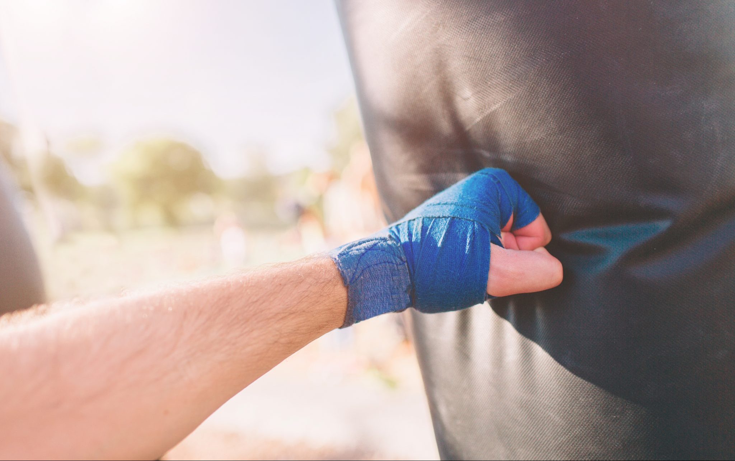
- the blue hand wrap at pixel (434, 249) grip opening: 8cm.
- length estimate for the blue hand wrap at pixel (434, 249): 16cm.
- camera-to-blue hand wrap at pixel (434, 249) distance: 33cm.
